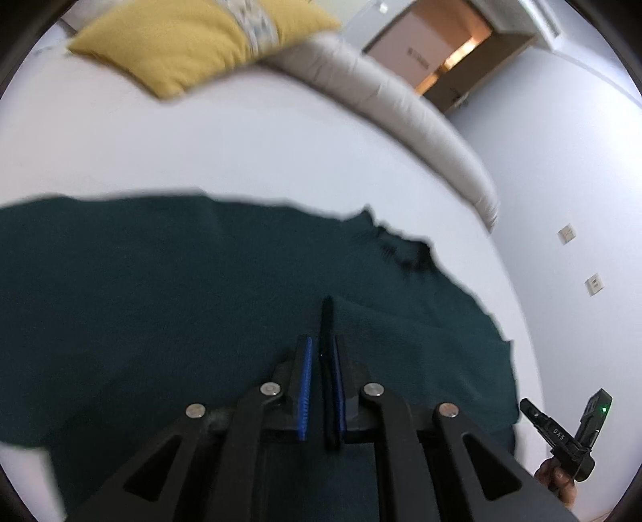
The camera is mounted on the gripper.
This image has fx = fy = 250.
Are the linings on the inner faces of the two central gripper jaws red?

No, they are blue.

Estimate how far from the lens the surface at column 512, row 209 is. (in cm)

It's about 111.0 cm away.

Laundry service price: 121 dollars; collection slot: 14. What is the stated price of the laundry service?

121 dollars

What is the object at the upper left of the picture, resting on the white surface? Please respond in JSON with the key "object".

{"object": "cushion"}

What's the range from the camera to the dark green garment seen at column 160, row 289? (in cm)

10.1 cm or so.

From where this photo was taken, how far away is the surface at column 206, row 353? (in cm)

That's 10.2 cm.

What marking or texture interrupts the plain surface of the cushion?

A pale patterned band.

